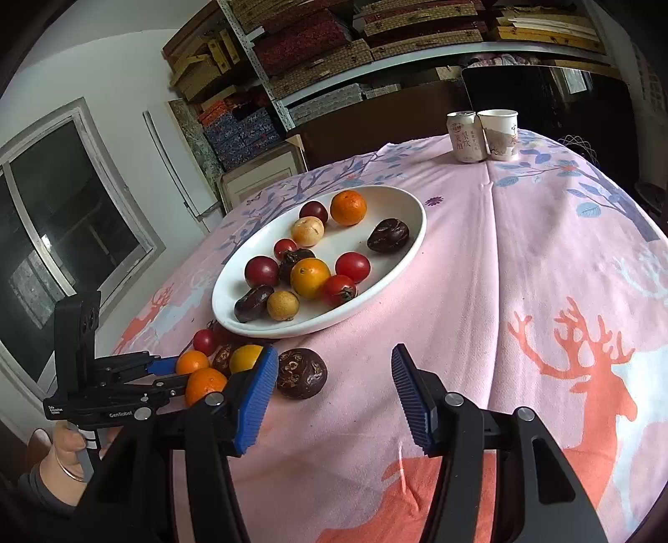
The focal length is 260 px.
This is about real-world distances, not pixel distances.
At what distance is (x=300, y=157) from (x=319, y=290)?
1.197 meters

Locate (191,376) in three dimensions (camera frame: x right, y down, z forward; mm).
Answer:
(-123, 78, 183)

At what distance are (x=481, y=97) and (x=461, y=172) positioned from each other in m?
0.796

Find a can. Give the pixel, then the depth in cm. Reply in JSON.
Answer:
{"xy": [466, 136], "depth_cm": 34.2}

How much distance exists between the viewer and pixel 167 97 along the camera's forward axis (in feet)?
3.542

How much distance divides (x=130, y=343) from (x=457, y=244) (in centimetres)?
53.6

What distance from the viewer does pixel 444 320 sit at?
17.8 centimetres

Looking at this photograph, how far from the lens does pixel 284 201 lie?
565 mm

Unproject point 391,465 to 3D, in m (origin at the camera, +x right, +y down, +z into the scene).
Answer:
(0.031, 0.100, 0.114)

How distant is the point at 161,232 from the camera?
1206 mm

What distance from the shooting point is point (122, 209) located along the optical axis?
1034 millimetres

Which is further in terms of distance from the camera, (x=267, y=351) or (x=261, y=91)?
(x=261, y=91)

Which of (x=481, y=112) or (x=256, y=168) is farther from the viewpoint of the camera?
(x=256, y=168)

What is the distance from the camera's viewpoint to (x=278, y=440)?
154 millimetres

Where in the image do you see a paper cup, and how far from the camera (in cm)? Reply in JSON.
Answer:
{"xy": [499, 134], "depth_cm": 30.2}

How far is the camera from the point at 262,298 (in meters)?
0.236

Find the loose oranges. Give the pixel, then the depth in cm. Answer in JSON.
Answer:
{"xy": [206, 384], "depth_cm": 17.7}

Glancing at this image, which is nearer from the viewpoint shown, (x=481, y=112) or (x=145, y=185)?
(x=481, y=112)

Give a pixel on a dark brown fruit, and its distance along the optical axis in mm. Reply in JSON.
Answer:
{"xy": [302, 373], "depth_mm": 171}

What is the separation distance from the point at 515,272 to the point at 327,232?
240 mm

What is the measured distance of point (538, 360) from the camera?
0.392ft
